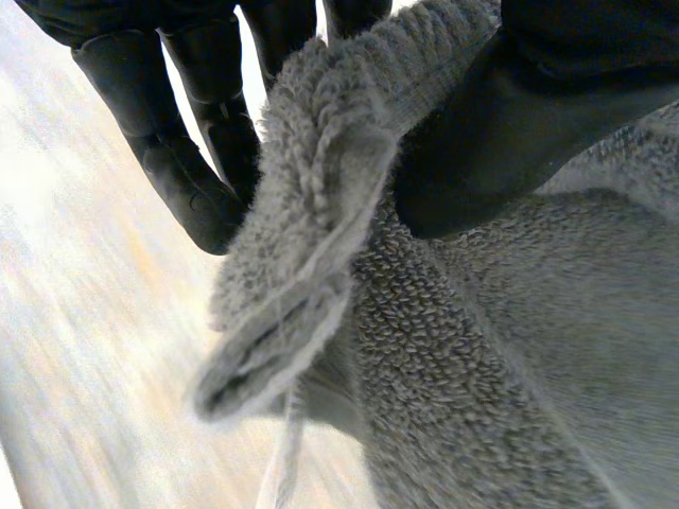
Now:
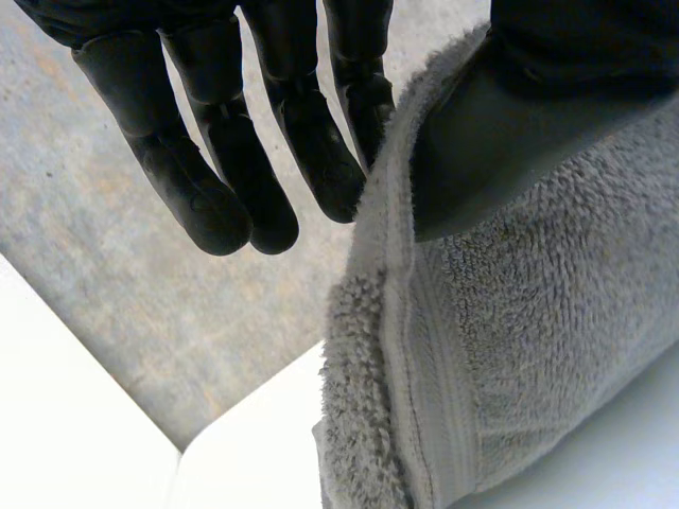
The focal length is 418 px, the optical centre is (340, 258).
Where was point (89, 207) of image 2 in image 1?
[138, 423]
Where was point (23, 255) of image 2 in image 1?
[39, 480]
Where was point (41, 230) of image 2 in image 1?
[73, 448]
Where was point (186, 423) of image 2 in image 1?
out of view
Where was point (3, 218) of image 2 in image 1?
[34, 428]
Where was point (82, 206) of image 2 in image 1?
[129, 421]
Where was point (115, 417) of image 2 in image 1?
out of view
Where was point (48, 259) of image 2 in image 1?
[67, 489]
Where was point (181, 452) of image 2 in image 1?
out of view
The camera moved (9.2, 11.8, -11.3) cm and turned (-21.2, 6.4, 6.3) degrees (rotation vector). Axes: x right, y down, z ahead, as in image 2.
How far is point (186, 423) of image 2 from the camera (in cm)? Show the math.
Same point in image 1: out of view, so can't triangulate
Estimated depth ≈ 70.0 cm
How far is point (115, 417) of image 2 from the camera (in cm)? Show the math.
Same point in image 1: out of view, so can't triangulate
Estimated depth ≈ 59.1 cm
